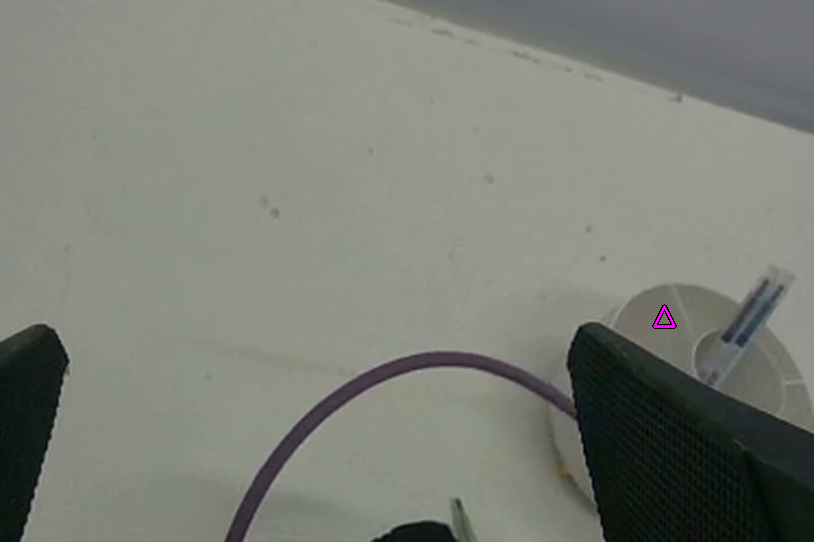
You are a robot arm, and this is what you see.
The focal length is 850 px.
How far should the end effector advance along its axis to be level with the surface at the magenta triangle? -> 9.7 inches.
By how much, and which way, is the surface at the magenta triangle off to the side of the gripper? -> Right: 8.3 inches.
